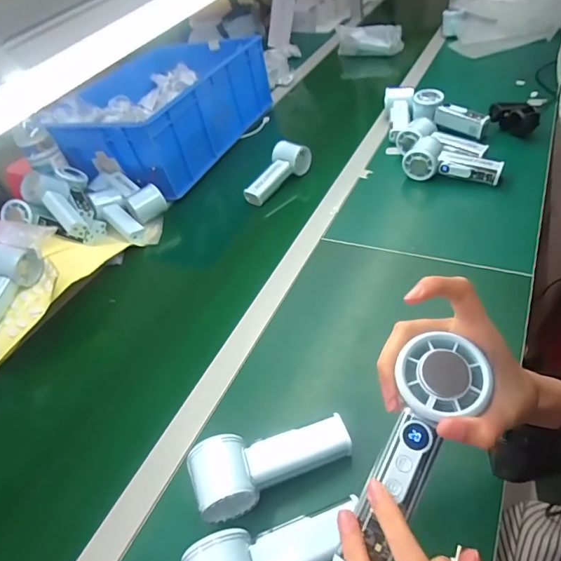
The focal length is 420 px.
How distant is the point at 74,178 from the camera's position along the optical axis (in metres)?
0.82

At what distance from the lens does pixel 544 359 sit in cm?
112.8

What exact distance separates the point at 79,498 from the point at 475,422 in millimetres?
763

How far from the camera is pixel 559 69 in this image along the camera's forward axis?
32.93 inches

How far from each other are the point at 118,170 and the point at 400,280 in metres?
0.62

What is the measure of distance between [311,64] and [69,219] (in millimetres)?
1060

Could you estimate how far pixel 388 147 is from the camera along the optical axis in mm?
829

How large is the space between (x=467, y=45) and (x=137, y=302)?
3.494 ft

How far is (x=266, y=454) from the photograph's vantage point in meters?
0.40

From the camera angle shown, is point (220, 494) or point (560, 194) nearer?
point (220, 494)

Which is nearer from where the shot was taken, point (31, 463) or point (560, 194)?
point (31, 463)

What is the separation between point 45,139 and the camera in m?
0.83

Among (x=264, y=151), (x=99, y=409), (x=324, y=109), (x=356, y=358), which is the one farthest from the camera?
(x=324, y=109)

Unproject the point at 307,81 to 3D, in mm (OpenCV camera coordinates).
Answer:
(95, -699, 1473)

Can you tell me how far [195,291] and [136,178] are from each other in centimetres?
26.6

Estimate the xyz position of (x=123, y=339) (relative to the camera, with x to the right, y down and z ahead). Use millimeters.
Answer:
(-306, 116, 827)

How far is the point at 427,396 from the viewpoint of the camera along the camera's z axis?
0.851ft

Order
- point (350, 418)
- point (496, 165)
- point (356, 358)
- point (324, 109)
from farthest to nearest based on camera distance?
1. point (324, 109)
2. point (496, 165)
3. point (356, 358)
4. point (350, 418)

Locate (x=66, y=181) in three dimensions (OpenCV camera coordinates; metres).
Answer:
(-0.408, -0.190, 0.808)

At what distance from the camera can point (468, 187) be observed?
0.70m

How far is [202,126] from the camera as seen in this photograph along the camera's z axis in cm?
88.7

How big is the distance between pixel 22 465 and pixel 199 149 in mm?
666

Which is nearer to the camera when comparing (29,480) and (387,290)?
(387,290)
